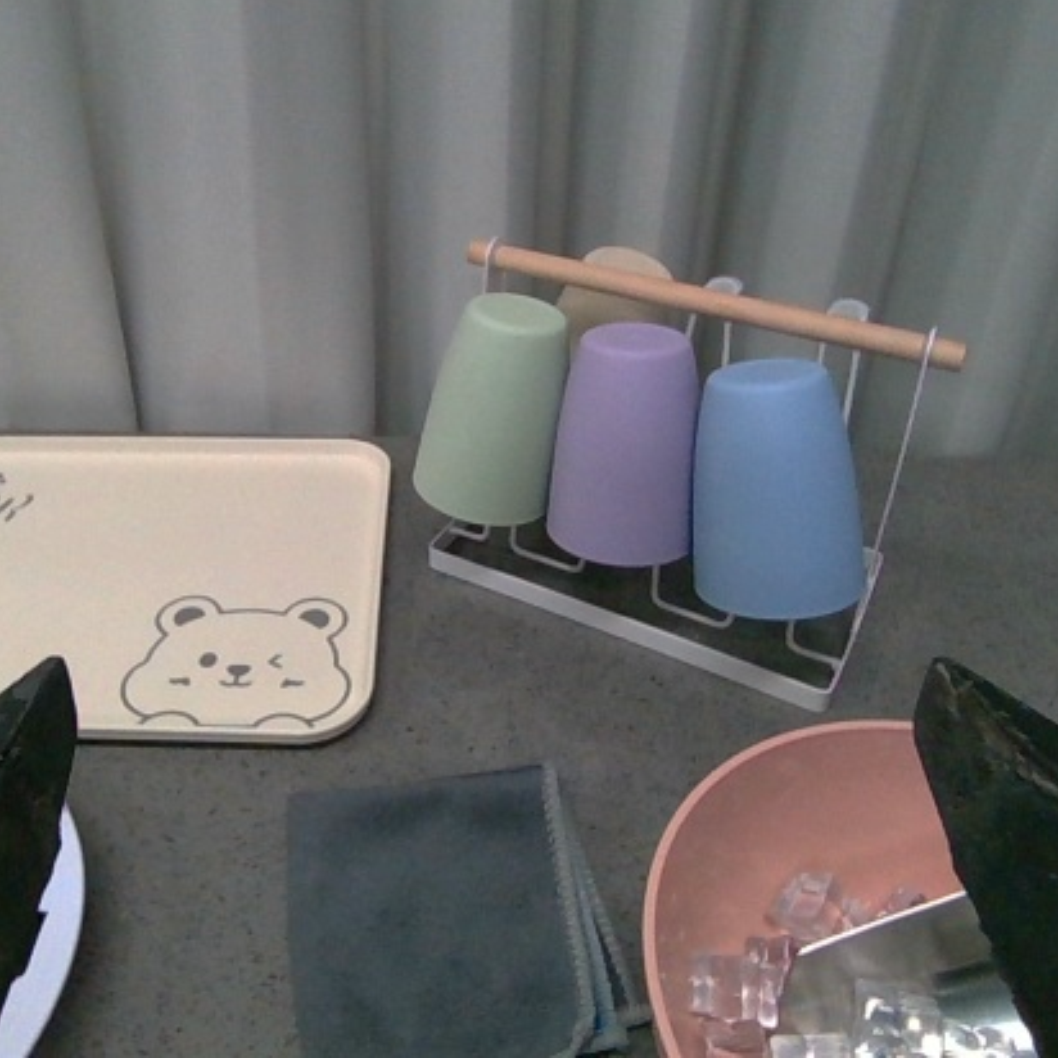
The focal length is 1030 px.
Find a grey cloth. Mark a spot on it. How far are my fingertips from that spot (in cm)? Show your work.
Where the fingertips would meet: at (472, 684), depth ~ 10.0 cm
Grey cloth: at (450, 930), depth ~ 39.0 cm
Ahead = object depth - fingertip depth = 39.0 - 10.0 = 29.0 cm
Right of the fingertips ~ 1.5 cm
Down from the fingertips ~ 16.0 cm
Distance = sqrt(ahead**2 + right**2 + down**2) = sqrt(29.0**2 + 1.5**2 + 16.0**2) = 33.2 cm
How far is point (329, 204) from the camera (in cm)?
66.4
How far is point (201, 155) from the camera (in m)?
0.64
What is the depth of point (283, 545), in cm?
62.6
